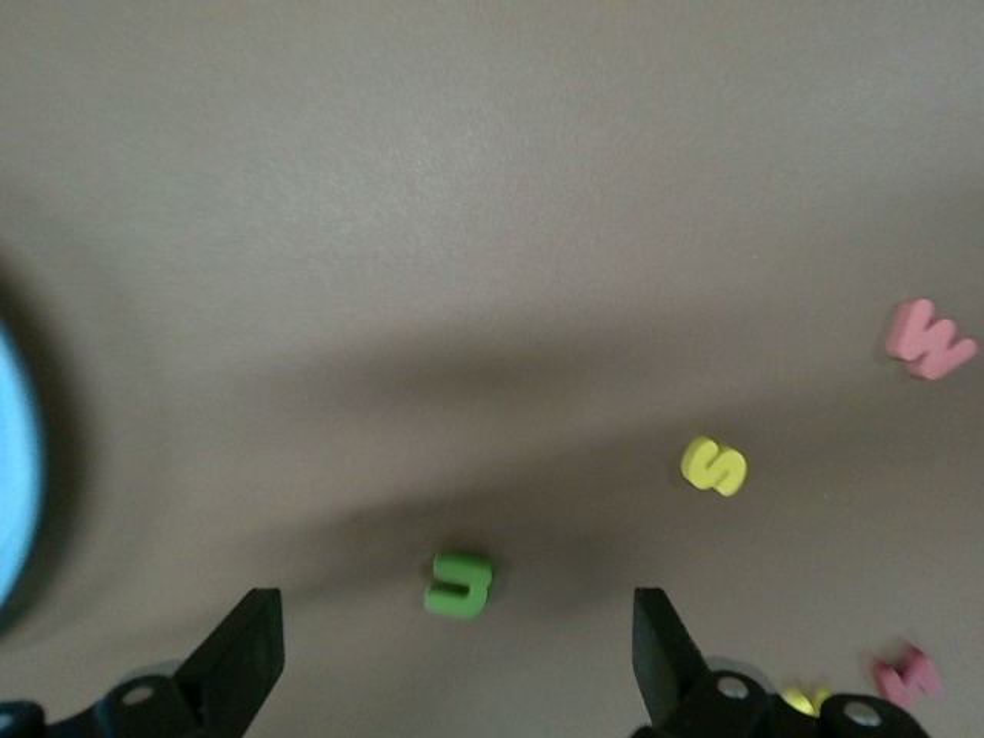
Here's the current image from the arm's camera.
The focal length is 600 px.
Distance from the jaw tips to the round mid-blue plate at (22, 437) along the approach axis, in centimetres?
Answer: 2.7 cm
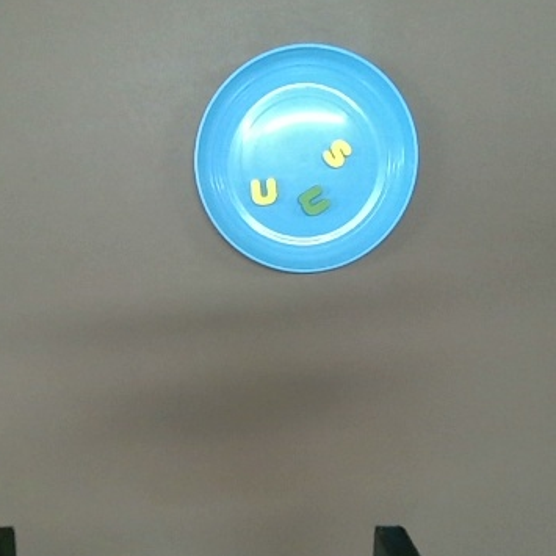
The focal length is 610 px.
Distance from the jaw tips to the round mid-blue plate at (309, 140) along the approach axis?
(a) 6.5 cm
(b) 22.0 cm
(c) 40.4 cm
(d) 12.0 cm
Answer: c
